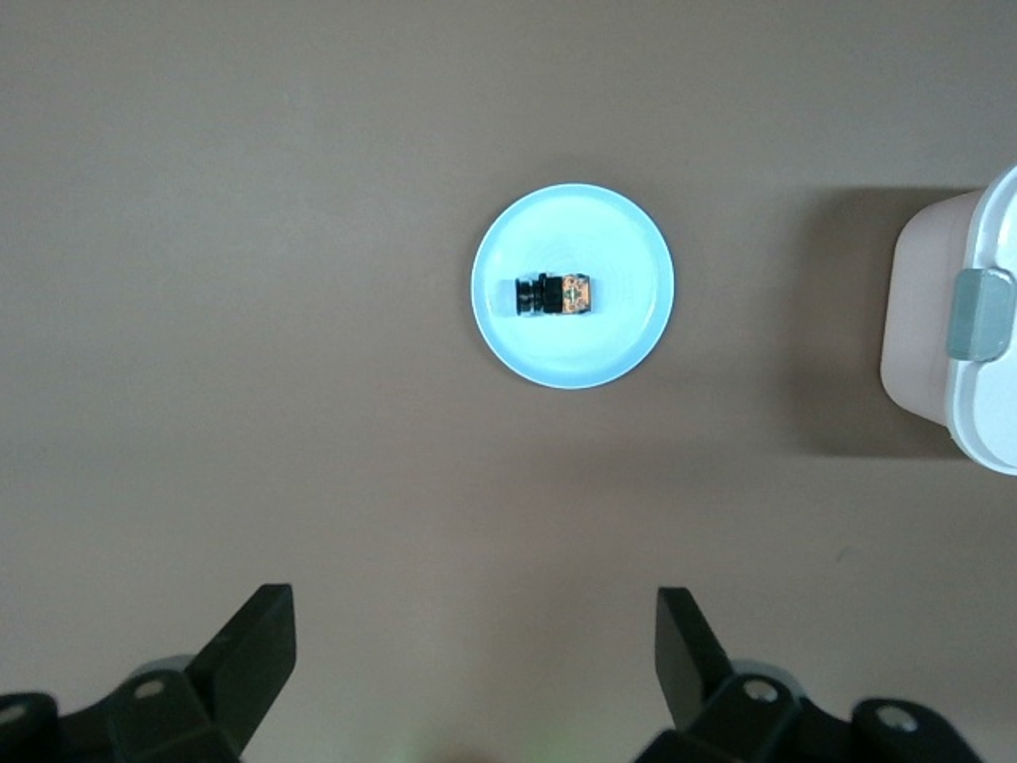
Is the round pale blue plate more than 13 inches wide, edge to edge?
no
